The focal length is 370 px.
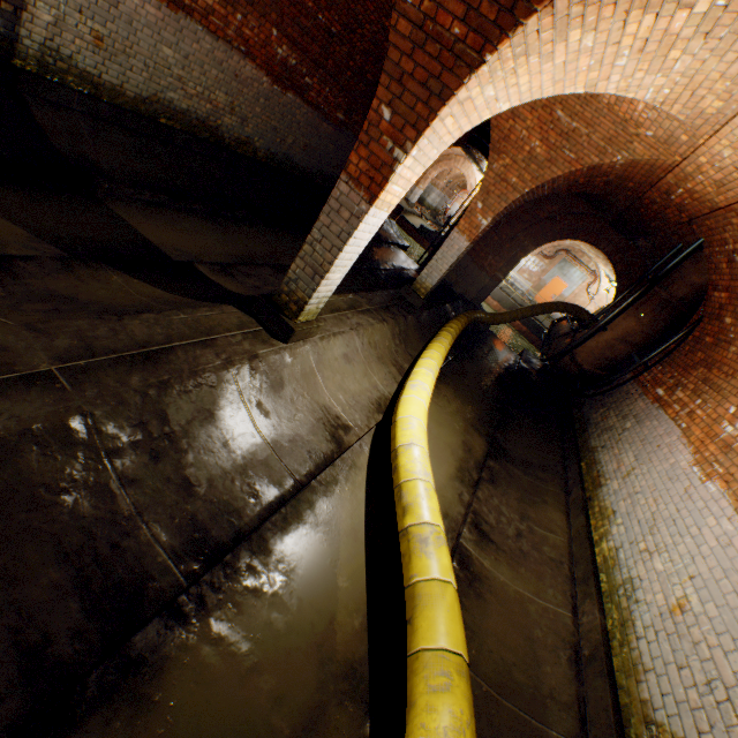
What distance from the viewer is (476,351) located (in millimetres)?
11062

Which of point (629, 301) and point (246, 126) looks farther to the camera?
point (246, 126)

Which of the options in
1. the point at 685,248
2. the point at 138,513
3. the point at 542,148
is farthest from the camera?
the point at 685,248

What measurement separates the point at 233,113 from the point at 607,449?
962cm

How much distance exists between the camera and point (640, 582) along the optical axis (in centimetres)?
383

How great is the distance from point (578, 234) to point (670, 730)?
456 inches

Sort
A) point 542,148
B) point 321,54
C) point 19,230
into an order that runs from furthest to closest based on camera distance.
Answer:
point 321,54, point 542,148, point 19,230

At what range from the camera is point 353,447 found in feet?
14.8

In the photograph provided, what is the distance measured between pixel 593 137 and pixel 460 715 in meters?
7.26

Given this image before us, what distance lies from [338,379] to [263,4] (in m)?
6.62

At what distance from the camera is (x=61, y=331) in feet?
8.93

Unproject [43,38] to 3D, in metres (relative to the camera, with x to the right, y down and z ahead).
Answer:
(-4.22, -4.28, 4.78)

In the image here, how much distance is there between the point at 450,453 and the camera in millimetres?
5812

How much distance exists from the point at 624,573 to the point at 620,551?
0.35 m

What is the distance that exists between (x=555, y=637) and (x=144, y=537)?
152 inches

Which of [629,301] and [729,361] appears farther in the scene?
[629,301]

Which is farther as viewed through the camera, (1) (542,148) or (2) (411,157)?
(1) (542,148)

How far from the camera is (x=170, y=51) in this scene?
19.3ft

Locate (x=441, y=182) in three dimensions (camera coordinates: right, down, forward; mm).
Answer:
(6097, -15756, 31219)

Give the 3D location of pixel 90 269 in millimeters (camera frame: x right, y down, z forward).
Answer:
(-2893, -1036, 3834)

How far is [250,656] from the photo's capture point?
2.41 metres

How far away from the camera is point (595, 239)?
11.0m

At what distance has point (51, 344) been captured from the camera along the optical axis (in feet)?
8.54
